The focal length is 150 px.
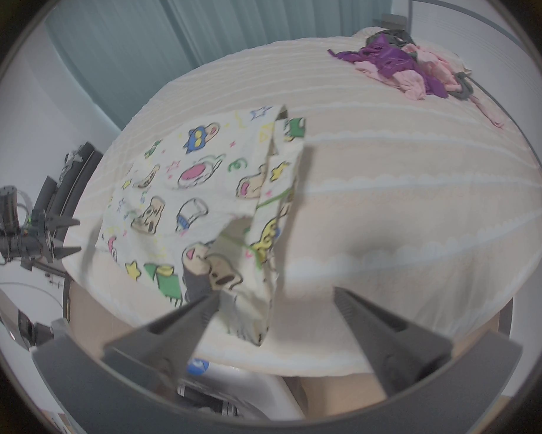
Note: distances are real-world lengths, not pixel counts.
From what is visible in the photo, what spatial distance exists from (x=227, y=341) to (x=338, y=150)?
0.222 meters

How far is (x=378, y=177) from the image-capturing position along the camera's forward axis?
0.440ft

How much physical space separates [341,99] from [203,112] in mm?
288

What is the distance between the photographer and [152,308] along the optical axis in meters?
0.131

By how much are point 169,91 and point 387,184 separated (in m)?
1.049

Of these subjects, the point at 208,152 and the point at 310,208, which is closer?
the point at 310,208

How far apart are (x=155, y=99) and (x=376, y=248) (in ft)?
4.066

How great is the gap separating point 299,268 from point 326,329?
52 mm

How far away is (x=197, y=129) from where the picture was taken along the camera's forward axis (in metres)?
0.180

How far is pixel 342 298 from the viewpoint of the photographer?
0.267 ft

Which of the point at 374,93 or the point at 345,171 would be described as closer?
the point at 345,171

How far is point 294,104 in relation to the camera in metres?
0.217

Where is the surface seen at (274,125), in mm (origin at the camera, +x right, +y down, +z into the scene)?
(4, -94, 142)

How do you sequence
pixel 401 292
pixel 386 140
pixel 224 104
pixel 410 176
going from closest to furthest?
pixel 401 292, pixel 410 176, pixel 386 140, pixel 224 104

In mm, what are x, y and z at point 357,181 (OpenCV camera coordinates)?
(86, -35, 138)

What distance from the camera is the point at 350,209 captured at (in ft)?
0.420

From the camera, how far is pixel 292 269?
11.9cm

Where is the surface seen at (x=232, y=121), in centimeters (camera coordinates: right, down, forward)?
(-4.7, -11.5, 16.3)

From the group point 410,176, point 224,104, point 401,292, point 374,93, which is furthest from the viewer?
point 224,104

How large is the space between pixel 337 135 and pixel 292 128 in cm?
7.3

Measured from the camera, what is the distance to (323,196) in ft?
0.457

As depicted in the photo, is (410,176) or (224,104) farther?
(224,104)

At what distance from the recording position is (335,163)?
0.500 feet
